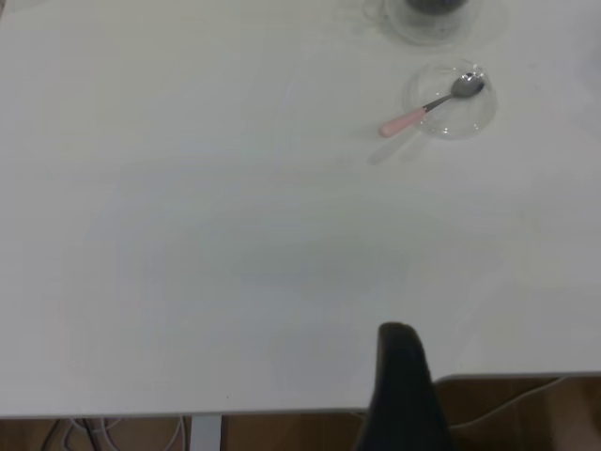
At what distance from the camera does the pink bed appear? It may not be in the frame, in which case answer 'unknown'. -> unknown
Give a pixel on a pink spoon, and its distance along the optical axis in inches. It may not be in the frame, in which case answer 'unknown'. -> <422, 112>, 22.2 inches
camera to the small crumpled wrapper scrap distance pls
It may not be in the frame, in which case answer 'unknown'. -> unknown
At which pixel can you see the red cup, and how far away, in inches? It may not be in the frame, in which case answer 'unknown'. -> unknown
